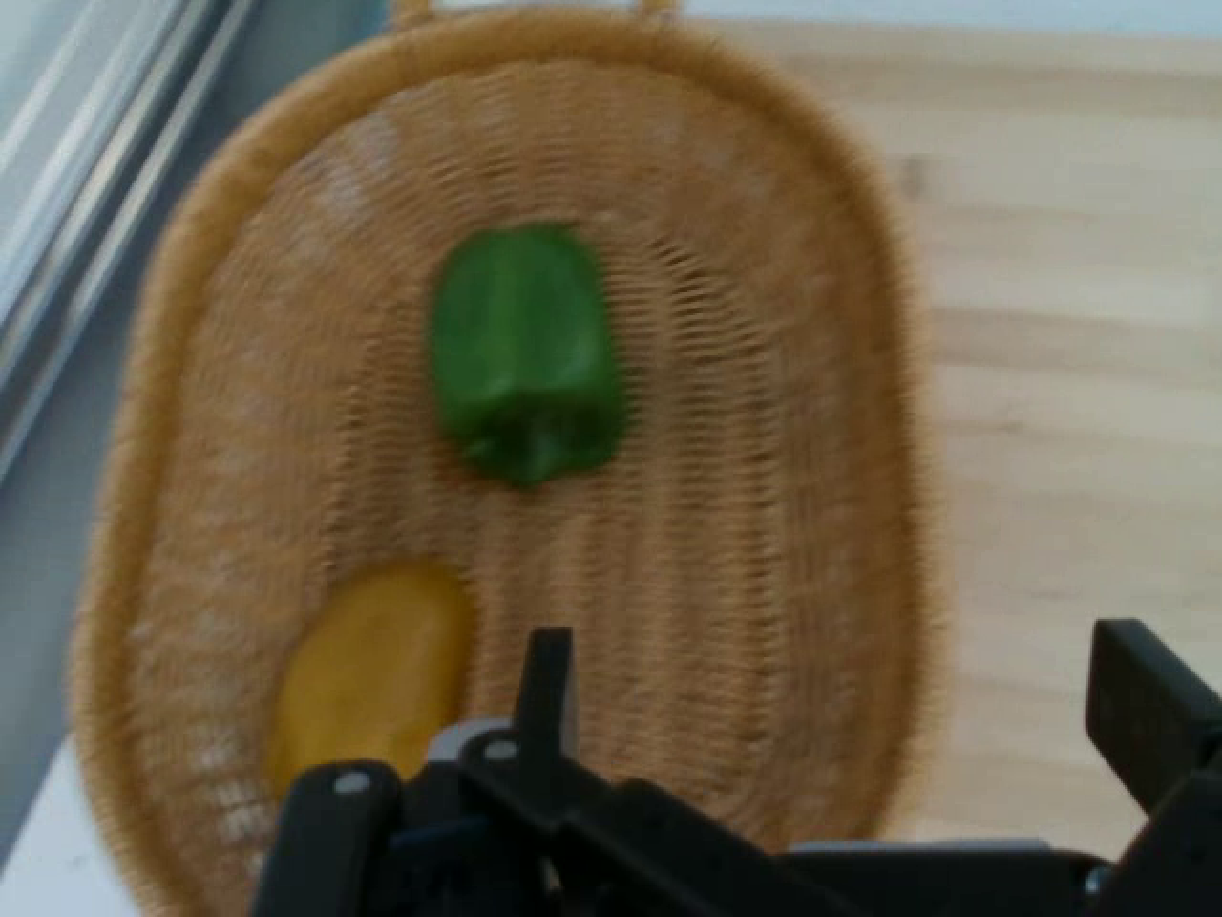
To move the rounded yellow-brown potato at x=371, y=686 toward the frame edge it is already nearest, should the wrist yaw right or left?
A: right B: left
A
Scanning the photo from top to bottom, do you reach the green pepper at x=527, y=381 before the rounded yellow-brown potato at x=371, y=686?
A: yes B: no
A
